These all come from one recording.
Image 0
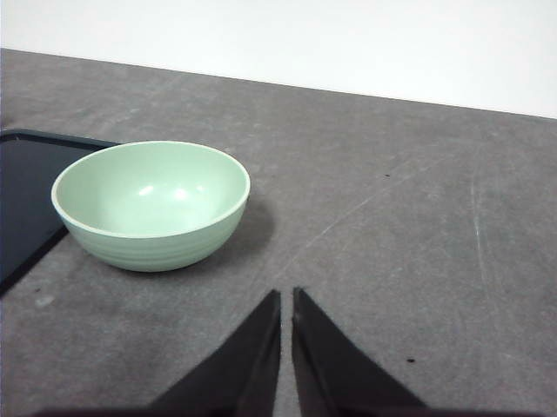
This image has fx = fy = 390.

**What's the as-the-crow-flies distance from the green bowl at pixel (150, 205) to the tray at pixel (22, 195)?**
Going straight from the green bowl at pixel (150, 205) to the tray at pixel (22, 195) covers 0.113 m.

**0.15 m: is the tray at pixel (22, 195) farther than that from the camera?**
Yes.

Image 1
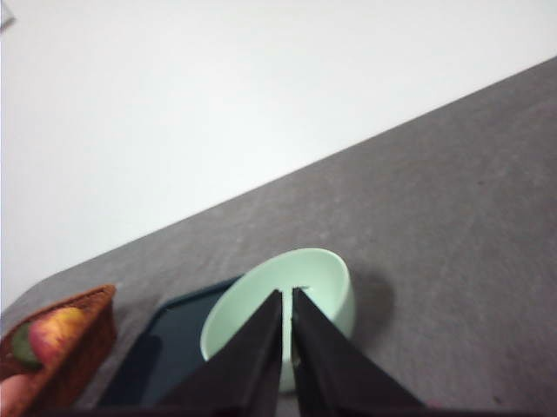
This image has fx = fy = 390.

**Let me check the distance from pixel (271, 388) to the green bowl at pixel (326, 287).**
Between pixel (271, 388) and the green bowl at pixel (326, 287), the distance is 0.265 m.

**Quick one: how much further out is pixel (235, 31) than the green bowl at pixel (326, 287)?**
The depth offset of pixel (235, 31) relative to the green bowl at pixel (326, 287) is 0.301 m.

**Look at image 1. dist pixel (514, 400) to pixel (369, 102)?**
Pixel (369, 102) lies at a distance from pixel (514, 400) of about 0.547 m.

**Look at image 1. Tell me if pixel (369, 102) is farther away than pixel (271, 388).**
Yes.

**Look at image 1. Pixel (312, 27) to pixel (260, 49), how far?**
The segment joining pixel (312, 27) and pixel (260, 49) has a length of 0.093 m.

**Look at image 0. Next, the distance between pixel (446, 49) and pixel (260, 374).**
The distance from pixel (446, 49) to pixel (260, 374) is 0.686 m.

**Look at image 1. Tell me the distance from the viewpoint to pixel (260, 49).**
Pixel (260, 49) has a depth from the camera of 0.664 m.

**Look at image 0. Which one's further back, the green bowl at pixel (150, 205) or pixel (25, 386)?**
When the green bowl at pixel (150, 205) and pixel (25, 386) are compared by camera distance, the farther is the green bowl at pixel (150, 205).

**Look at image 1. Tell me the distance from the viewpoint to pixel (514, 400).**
Relative to the camera, pixel (514, 400) sits at a depth of 0.227 m.

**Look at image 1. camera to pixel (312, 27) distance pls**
Pixel (312, 27) sits 0.639 m from the camera.

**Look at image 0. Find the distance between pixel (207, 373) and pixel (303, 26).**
In the real scene, pixel (207, 373) and pixel (303, 26) are separated by 0.656 m, point to point.

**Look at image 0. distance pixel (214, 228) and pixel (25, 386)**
The estimated distance from pixel (25, 386) to pixel (214, 228) is 0.133 m.

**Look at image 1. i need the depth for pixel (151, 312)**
Pixel (151, 312) lies at roughly 0.546 m from the camera.

